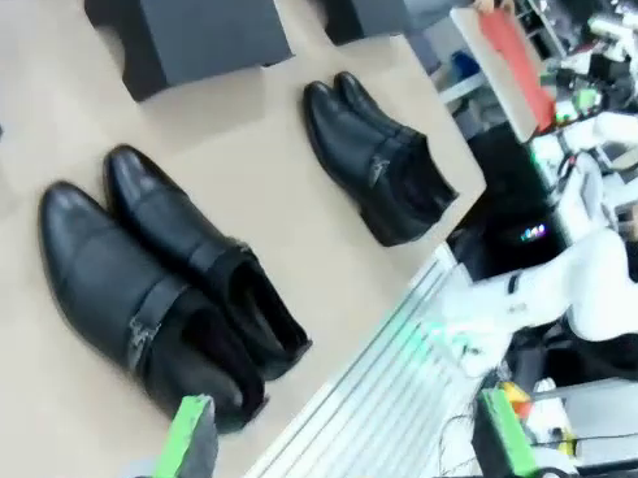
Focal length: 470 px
Seen from the camera, the point at <113, 133> lies at a depth of 0.459 m.
From the camera's viewpoint, the farther of the point at <148, 343> and the point at <515, 220> is the point at <515, 220>.
Relative to the camera, the point at <502, 305> sits at a depth of 0.904 m.
The straight-line distance between the point at <474, 153> and the point at <502, 305> is 1.256 m.
Measured from the camera, the point at <474, 153> is 2.002 m away.
The camera's distance to the point at <370, 355> comes out to 0.814 m.
